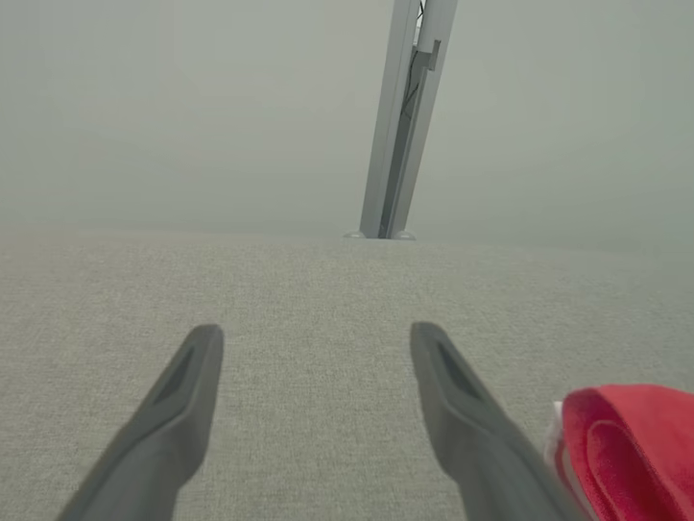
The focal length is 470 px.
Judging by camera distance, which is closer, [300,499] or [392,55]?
[300,499]

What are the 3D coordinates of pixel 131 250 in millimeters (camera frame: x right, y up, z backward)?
(-168, 8, -360)

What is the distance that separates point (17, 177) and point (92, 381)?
22.21 inches

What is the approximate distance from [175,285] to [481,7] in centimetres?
52.6

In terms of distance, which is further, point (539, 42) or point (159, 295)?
point (539, 42)

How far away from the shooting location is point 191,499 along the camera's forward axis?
175 mm

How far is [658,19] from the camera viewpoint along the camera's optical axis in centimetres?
63.3

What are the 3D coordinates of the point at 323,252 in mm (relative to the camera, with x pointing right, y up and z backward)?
(-19, 6, -391)

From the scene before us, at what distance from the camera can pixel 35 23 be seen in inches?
21.95

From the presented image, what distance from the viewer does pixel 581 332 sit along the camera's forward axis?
0.311m

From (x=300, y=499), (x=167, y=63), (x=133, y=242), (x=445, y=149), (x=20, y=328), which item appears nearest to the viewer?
(x=300, y=499)

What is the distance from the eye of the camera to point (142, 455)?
0.221 ft

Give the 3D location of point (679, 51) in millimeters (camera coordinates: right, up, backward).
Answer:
(441, 277, -652)

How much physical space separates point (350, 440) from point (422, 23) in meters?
0.562

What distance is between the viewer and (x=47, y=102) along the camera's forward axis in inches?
23.64

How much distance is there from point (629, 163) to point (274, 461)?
735mm

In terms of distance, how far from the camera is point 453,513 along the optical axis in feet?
0.601

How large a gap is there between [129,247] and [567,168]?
0.628 m

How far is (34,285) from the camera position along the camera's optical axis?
11.76 inches

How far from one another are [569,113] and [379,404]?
0.606m

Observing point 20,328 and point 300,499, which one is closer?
point 300,499

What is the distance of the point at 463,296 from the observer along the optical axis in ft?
1.109

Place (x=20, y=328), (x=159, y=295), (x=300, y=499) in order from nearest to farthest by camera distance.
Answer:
(x=300, y=499)
(x=20, y=328)
(x=159, y=295)
